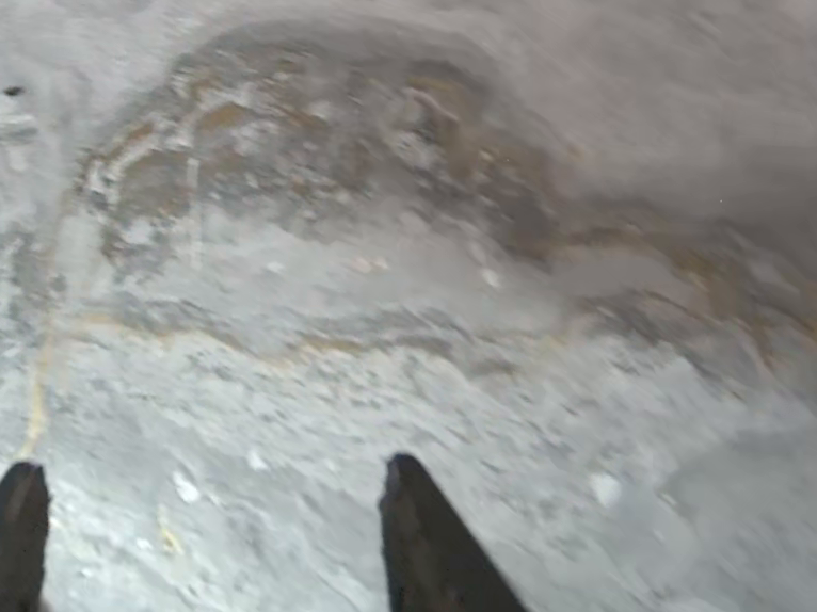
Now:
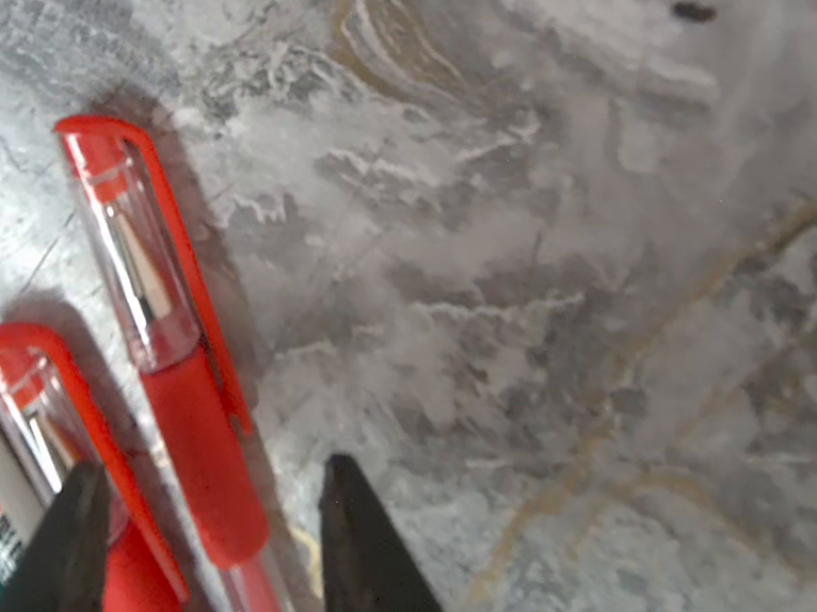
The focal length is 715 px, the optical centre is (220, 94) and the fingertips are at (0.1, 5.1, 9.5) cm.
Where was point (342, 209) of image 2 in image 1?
out of view
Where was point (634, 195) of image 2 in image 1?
[23, 181]
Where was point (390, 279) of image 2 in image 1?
out of view
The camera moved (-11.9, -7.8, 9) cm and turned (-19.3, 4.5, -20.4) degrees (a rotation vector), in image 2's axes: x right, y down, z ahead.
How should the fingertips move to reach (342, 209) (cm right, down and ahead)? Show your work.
Match in image 1: out of view, so can't triangulate
Estimated depth: about 10.4 cm
Right of the camera = (x - centre x) * depth / focal length = (342 - 220) * 10.4 / 715 = 1.8 cm
Down from the camera = (y - centre y) * depth / focal length = (209 - 94) * 10.4 / 715 = 1.7 cm
From the fingertips = (right, down, depth) - fingertips = (1.8, 1.7, 10.4) - (0.1, 5.1, 9.5) = (1.7, -3.4, 0.9) cm
Between the fingers? no
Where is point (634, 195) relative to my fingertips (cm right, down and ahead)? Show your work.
Match in image 1: (23, 181)
Lens distortion: small
With the camera's turn undone = (23, 181) rotated by (19.3, -4.5, 20.4) degrees = (-21, -149)
Shift in x = -21 - 634 = -655 px
Pixels from centre = -21 - 220 = -241 px
Depth = (focal length * move right - pixels from centre * move ahead) / shift = (715 * (-11.9) - (-241) * 9) / (-655) = (-8508.5 - (-2169)) / (-655) = -6339.5 / (-655) = 9.7 cm
Right of the camera = (x - centre x) * depth / focal length = (634 - 220) * 9.7 / 715 = 5.6 cm
Down from the camera = (y - centre y) * depth / focal length = (195 - 94) * 9.7 / 715 = 1.4 cm
From the fingertips = (right, down, depth) - fingertips = (5.6, 1.4, 9.7) - (0.1, 5.1, 9.5) = (5.5, -3.7, 0.2) cm
Between the fingers? no
